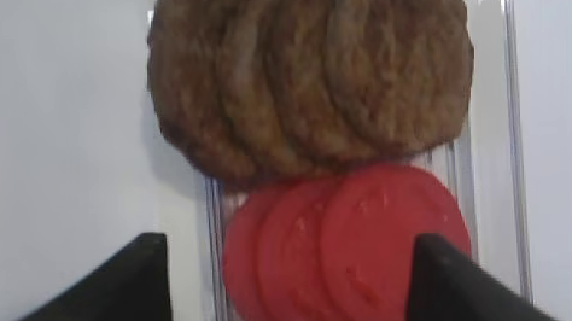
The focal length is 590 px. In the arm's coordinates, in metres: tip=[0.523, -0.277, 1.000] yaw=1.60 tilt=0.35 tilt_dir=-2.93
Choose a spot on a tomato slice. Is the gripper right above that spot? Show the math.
Tomato slice: pixel (389, 204)
Where the gripper would land: (307, 203)
Gap right in the picture ~ 0.036 m
Gap up in the picture ~ -0.001 m
Picture right, in the arm's axes = (cos(yaw), sin(yaw)) = (cos(1.60), sin(1.60)) = (-0.029, 1.000)
Picture up, in the arm's axes = (-sin(yaw), cos(yaw)) = (-1.000, -0.029)
Move = gap right * picture right + gap up * picture up = 0.036 * (-0.029, 1.000) + (-0.001) * (-1.000, -0.029) = (0.000, 0.036) m
Target = tip + move = (0.523, -0.277) + (0.000, 0.036) = (0.523, -0.241) m
Length of the move = sqrt(0.000**2 + 0.036**2) = 0.036 m
Lined up (within 0.02 m)? 0.036 >= 0.02, so no
